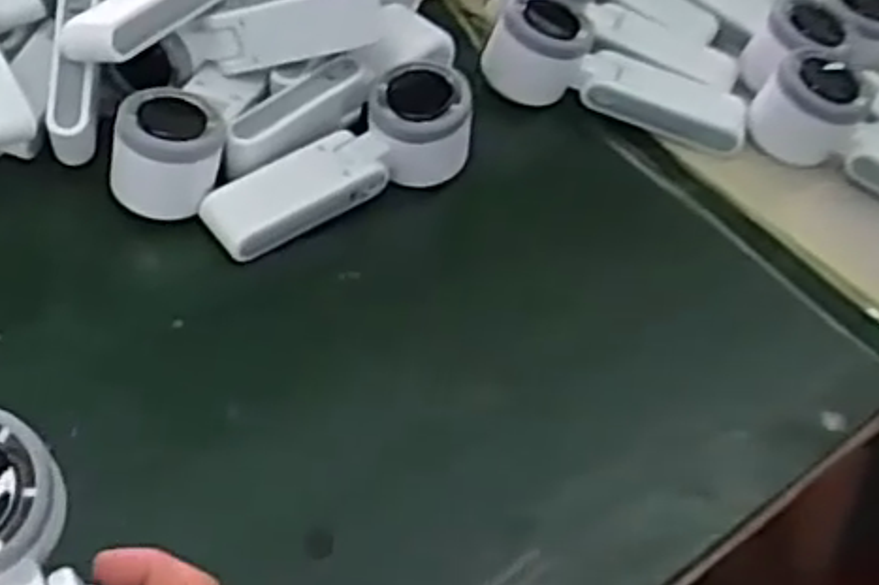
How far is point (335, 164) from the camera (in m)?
0.594
